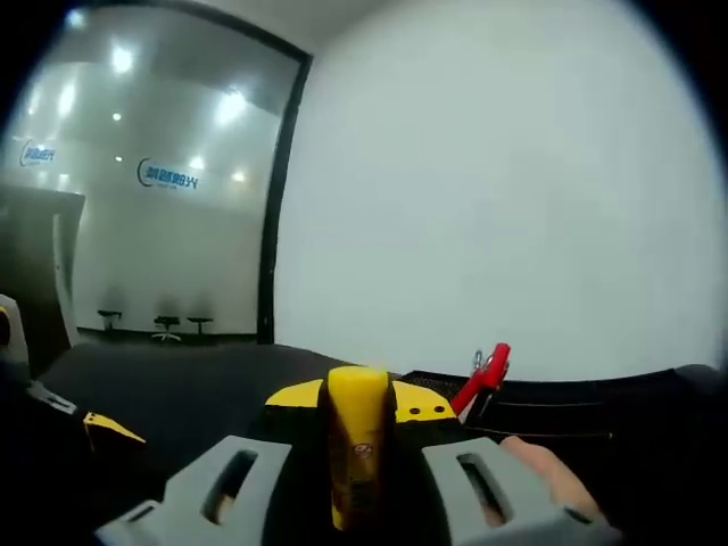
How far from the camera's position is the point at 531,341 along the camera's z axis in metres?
0.323

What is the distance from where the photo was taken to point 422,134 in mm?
504

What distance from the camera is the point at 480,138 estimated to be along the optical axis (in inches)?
16.09

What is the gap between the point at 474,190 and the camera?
417 mm

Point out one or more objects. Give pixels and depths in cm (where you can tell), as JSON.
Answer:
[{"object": "red pen", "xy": [484, 374]}, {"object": "held glue stick", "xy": [357, 449], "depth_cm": 8.8}]

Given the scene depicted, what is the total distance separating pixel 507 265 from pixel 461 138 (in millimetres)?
294

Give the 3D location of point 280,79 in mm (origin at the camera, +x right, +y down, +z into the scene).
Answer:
(-421, -1004, 902)

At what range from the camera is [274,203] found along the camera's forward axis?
87.8 cm

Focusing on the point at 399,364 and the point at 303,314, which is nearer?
the point at 399,364

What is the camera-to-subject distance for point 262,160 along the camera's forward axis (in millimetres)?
861

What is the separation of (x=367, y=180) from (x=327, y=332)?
0.424m

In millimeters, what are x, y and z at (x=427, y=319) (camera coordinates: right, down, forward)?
(131, 94, 461)

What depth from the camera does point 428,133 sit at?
0.494 m

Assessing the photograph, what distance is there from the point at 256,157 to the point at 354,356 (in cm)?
83.7

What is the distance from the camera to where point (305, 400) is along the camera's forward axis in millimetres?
84

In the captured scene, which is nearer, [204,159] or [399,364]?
[399,364]

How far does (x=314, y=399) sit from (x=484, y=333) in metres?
0.385
